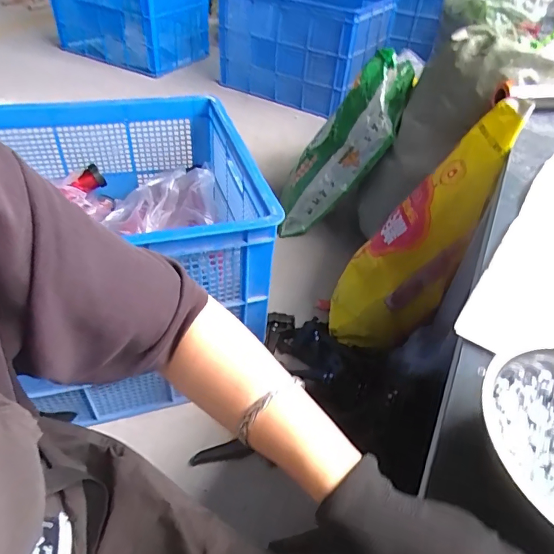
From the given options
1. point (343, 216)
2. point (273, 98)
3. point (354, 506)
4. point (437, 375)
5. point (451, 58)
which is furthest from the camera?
point (273, 98)

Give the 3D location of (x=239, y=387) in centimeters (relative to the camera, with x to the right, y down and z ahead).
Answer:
(-2.8, 8.4, 33.4)

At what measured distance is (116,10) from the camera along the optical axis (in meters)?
2.041

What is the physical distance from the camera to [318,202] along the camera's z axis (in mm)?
1362

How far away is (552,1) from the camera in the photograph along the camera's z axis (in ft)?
4.566

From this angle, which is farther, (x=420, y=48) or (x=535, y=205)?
(x=420, y=48)

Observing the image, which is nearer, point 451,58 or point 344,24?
point 451,58

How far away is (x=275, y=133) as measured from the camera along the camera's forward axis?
197.4cm

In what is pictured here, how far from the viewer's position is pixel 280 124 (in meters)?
2.009

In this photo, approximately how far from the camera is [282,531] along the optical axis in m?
0.840

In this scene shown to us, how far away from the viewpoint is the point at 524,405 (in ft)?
1.292

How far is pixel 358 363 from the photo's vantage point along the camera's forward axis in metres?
1.056

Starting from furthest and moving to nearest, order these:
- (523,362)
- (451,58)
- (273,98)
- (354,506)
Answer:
(273,98) > (451,58) > (523,362) > (354,506)

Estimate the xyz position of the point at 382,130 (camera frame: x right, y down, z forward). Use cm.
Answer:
(28.5, -39.9, 118.8)

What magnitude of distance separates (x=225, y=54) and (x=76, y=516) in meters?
2.095

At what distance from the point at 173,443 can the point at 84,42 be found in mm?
2189

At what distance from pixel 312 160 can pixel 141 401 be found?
2.770 ft

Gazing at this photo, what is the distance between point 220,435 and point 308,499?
0.734 ft

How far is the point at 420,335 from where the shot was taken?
1007 mm

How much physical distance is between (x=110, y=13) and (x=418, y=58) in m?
1.508

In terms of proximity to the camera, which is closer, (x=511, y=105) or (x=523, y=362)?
(x=523, y=362)

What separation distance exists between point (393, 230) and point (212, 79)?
1581 mm

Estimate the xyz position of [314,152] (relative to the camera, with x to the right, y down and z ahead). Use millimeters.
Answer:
(115, -382, 1340)
